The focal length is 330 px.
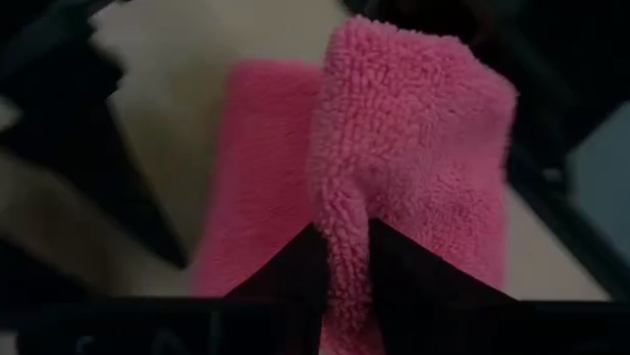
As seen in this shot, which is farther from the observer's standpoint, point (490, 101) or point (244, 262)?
point (244, 262)

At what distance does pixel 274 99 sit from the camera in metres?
0.145

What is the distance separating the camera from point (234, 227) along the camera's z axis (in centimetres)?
13.5

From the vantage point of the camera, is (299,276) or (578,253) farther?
(578,253)

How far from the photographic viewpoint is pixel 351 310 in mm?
86

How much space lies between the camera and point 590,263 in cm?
16.0

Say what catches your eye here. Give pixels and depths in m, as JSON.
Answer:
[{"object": "pink towel", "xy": [402, 167], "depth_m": 0.101}]

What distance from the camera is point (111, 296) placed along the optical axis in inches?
5.05

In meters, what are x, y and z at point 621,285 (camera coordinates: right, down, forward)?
(0.153, 0.054, 0.160)

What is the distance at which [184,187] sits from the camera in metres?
0.140

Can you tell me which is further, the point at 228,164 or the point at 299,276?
the point at 228,164

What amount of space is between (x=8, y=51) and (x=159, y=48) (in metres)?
0.069

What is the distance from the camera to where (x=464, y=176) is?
0.374ft

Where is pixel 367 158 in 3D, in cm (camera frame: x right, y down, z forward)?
(1.5, -0.5, 9.5)

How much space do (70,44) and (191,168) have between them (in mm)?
62

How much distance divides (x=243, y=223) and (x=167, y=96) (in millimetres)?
66

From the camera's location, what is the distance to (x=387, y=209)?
0.102 metres

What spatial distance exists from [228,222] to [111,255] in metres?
0.047
